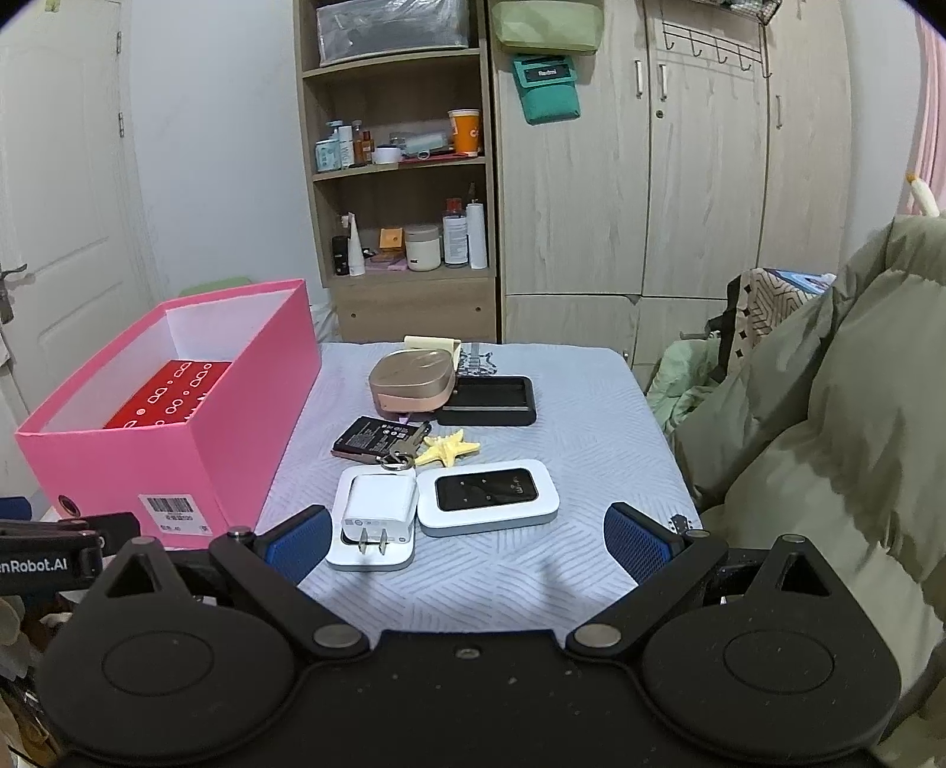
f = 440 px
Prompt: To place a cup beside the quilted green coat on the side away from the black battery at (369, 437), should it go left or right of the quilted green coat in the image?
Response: Right

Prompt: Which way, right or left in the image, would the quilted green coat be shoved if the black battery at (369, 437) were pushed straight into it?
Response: Right

